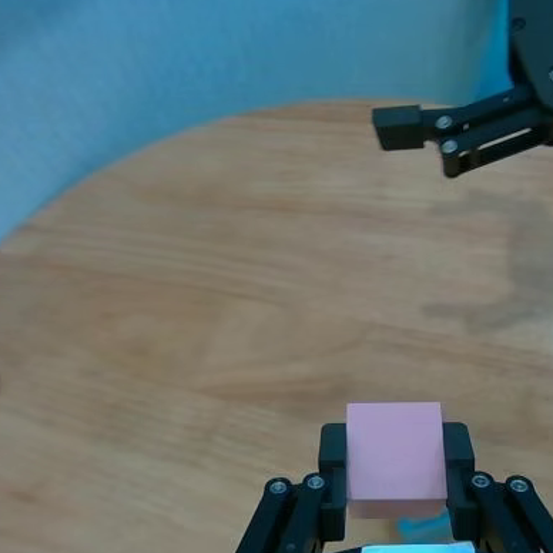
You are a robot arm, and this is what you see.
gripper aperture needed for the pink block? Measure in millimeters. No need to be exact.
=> approx. 28 millimetres
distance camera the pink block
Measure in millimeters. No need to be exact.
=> approx. 167 millimetres
